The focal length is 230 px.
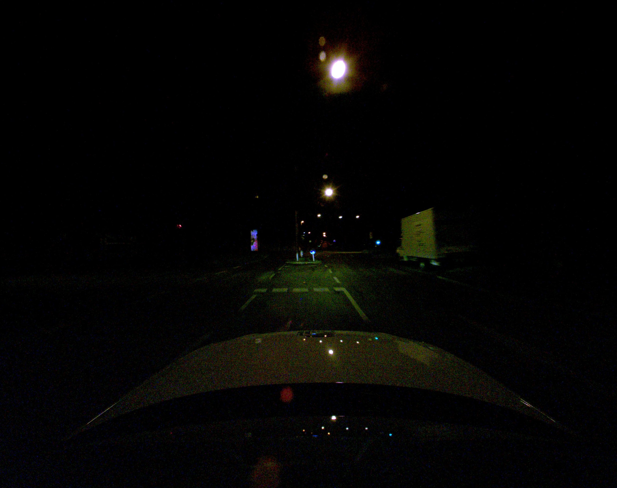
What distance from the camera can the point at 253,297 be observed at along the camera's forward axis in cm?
671

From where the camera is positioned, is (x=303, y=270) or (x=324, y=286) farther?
(x=303, y=270)

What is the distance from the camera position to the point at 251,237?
36766mm

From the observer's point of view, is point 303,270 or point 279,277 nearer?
point 279,277

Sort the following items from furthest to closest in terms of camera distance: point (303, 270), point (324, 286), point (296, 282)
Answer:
point (303, 270), point (296, 282), point (324, 286)

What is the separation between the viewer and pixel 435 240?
405 inches

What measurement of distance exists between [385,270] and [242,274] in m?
7.62

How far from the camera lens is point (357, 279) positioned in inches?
376

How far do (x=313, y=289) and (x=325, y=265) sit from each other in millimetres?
8292

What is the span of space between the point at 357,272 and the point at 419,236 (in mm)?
3719

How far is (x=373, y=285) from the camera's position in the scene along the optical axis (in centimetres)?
828

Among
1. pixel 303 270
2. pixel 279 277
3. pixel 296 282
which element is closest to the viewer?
pixel 296 282

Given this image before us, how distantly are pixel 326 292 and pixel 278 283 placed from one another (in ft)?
8.66

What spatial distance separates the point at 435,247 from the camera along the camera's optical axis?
10.3 meters

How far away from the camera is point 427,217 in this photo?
1087 cm

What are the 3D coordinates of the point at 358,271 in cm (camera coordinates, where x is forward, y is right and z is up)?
(1203, 240, -150)

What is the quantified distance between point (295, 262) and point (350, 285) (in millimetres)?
10537

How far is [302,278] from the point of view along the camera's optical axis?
10.3m

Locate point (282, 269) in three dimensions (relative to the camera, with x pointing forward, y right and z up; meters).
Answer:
(14.03, -1.83, -1.61)

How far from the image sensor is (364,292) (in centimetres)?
710

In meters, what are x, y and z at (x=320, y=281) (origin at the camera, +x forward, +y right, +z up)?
(9.29, 0.31, -1.54)

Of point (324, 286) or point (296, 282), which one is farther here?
point (296, 282)

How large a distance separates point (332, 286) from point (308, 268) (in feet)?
21.1
